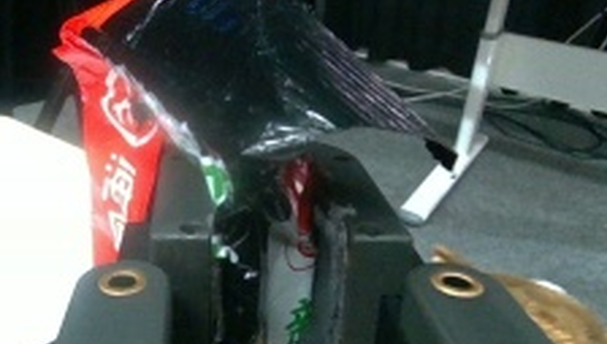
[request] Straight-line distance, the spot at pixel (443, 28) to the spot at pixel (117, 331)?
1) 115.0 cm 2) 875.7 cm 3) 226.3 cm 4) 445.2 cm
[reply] 3
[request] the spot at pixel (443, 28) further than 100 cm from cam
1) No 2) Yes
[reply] 2
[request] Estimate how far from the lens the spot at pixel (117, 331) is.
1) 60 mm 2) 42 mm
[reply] 1
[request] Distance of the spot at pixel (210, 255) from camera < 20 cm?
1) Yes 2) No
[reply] 1
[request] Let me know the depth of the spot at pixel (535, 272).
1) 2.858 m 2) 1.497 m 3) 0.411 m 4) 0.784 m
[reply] 2
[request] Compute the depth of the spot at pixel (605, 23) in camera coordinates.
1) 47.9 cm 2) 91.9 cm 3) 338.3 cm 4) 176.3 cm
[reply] 4
